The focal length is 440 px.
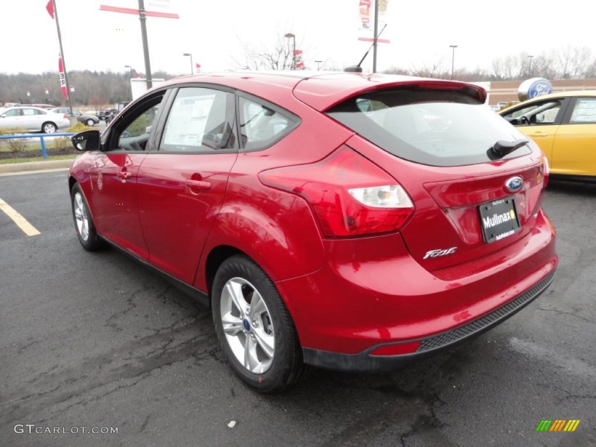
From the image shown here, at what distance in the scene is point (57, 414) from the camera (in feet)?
7.38

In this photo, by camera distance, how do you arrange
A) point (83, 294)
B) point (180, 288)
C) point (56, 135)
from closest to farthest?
point (180, 288), point (83, 294), point (56, 135)

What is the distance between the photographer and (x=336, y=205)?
1803 mm

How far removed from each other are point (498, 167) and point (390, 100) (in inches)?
24.8

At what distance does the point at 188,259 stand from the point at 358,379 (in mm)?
1254

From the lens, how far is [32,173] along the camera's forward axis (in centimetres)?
1033

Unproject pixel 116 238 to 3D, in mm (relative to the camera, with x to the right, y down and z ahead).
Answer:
(-1584, 134, 3816)

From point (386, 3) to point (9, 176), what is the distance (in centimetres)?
1464

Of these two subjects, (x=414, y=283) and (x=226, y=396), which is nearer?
(x=414, y=283)

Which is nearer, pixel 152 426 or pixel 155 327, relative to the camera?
pixel 152 426

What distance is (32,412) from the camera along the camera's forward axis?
227 centimetres

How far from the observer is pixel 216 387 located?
7.98 feet

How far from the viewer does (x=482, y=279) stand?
6.67 ft

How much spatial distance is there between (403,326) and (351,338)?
8.8 inches

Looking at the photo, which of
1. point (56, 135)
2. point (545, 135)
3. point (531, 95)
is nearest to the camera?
point (545, 135)

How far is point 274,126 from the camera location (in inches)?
88.3

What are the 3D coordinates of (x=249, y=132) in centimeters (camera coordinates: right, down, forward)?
(-26, -49, 238)

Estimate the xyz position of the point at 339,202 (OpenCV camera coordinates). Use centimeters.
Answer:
(17, -9, 180)

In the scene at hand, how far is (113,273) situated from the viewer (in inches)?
162

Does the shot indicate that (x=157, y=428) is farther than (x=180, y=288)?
No

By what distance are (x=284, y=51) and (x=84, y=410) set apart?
15468 millimetres

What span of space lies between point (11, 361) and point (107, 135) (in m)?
1.94

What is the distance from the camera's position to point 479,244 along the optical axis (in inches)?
81.7
